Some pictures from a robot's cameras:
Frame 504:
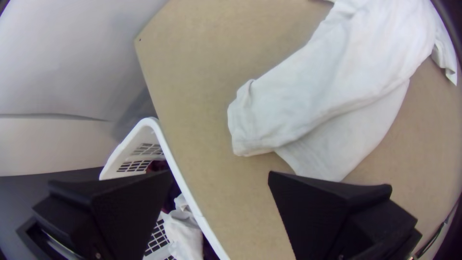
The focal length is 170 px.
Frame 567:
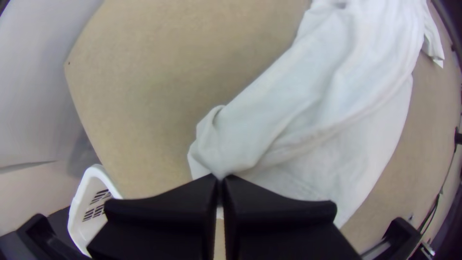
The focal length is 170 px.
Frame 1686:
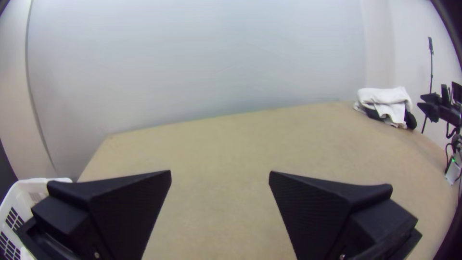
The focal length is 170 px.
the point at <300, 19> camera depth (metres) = 0.53
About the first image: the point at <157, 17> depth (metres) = 0.32
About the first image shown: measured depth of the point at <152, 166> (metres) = 0.53
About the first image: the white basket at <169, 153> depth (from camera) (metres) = 0.29
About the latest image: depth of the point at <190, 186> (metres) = 0.27
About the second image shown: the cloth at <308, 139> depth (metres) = 0.12
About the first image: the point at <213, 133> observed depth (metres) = 0.24
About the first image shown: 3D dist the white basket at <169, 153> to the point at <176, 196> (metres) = 0.18
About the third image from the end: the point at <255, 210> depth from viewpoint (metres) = 0.21
